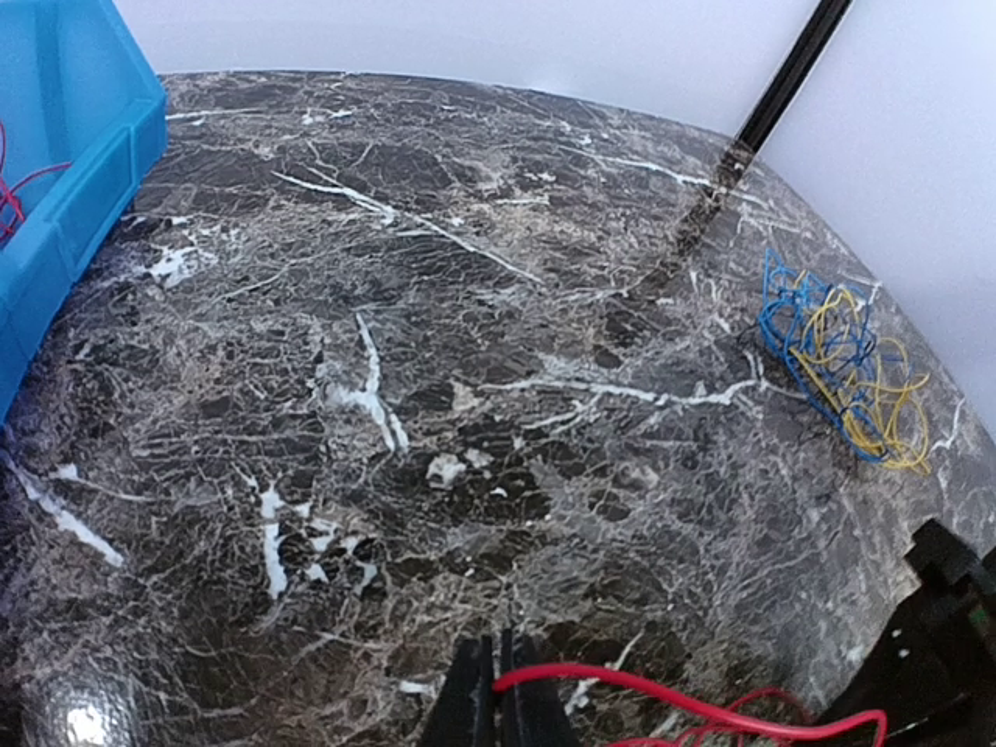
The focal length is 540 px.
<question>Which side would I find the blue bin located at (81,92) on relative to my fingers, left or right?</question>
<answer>Left</answer>
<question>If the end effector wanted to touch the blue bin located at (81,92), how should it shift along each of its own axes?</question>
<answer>Left 20.7 cm, up 14.1 cm and forward 16.7 cm</answer>
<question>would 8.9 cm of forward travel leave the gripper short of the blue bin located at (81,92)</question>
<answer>Yes</answer>
